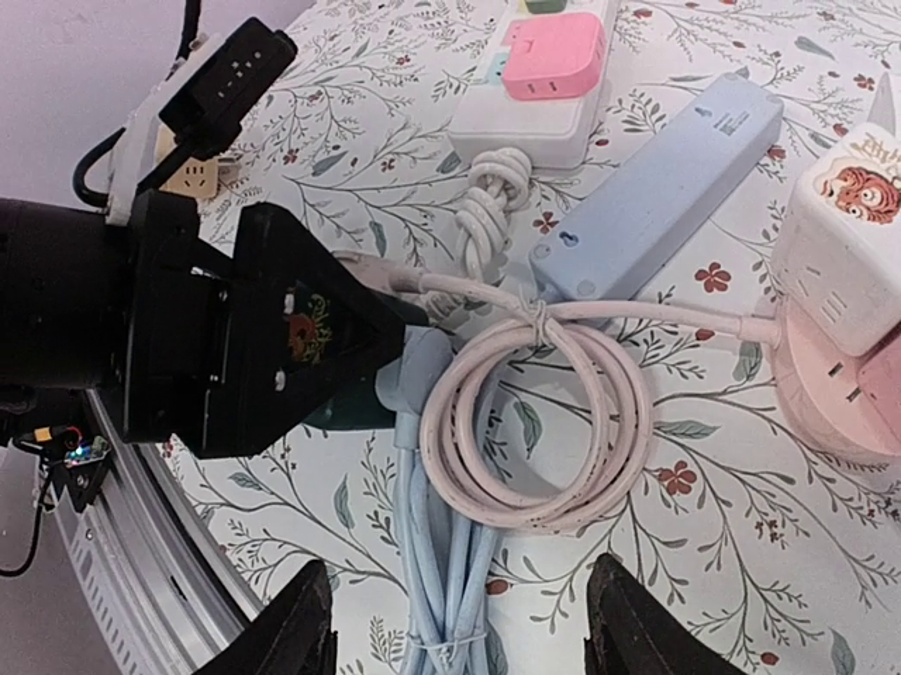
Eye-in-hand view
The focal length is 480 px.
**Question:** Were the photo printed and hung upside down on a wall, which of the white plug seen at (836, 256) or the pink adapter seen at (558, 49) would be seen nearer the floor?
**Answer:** The pink adapter.

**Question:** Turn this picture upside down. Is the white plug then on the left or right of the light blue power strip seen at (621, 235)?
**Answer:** Left.

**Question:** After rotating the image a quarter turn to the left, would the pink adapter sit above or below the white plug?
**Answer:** Below.

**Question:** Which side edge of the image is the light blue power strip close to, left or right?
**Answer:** Right.

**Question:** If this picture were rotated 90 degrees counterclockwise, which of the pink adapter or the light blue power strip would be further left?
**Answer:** The pink adapter.

